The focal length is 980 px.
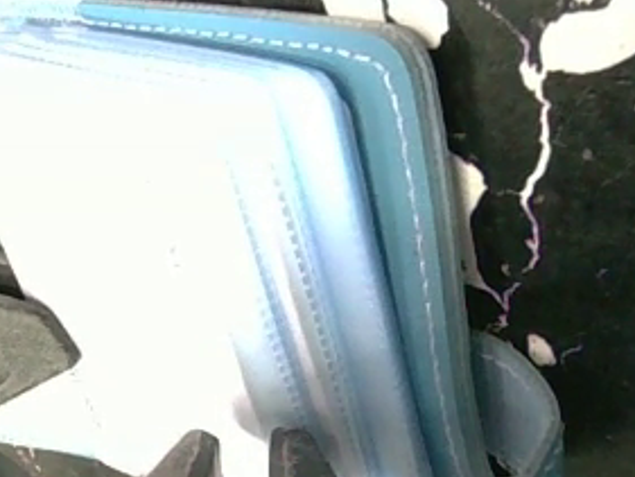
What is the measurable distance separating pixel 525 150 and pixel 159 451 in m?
0.103

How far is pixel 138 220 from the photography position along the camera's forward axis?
14.3 cm

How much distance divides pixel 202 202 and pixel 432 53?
41mm

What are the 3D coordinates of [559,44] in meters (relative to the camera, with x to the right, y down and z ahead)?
(0.023, -0.018, 0.094)

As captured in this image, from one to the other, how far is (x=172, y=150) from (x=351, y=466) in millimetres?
54

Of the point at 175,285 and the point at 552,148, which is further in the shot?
the point at 175,285

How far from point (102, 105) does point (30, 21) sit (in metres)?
0.020

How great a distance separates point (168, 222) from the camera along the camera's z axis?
139 mm

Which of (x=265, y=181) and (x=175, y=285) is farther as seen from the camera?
(x=175, y=285)

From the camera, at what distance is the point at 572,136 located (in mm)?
99

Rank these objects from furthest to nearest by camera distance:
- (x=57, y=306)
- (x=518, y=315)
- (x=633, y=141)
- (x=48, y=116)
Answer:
(x=57, y=306), (x=48, y=116), (x=518, y=315), (x=633, y=141)

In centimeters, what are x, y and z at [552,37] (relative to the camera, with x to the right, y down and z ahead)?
(2.2, -1.9, 9.4)

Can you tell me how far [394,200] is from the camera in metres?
0.116

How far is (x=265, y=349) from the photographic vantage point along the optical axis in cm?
14.1

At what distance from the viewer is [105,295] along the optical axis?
159mm

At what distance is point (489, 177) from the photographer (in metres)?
0.109

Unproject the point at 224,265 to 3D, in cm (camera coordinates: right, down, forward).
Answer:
(-1.3, 0.4, 13.7)

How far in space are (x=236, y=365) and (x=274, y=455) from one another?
0.060 ft

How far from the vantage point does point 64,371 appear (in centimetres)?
17.6

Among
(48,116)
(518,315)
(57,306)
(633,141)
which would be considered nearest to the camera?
(633,141)

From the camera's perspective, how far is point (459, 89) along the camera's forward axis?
4.15 inches

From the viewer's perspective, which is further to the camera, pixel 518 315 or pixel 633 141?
pixel 518 315

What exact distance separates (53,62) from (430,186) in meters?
0.058
